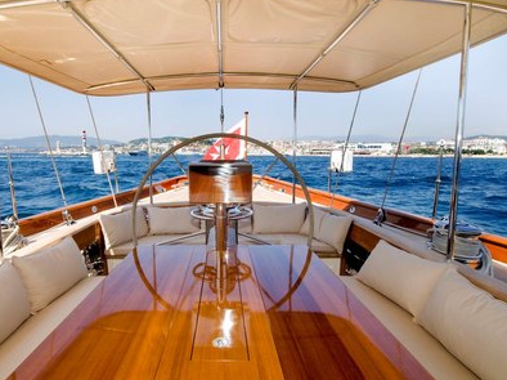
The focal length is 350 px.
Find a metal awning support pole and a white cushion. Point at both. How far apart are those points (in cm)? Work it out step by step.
Metal awning support pole: pixel (460, 134), depth ≈ 221.8 cm
White cushion: pixel (400, 276), depth ≈ 207.2 cm
Difference in the image plane ≈ 97.5 cm
Depth difference = 221.8 − 207.2 = 14.6 cm
Straight-line distance = √(difference in the image plane² + depth difference²) = √(97.5² + 14.6²) = 98.6 cm
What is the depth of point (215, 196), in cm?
133.1
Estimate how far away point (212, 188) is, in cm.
132.7
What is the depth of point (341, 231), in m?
3.287
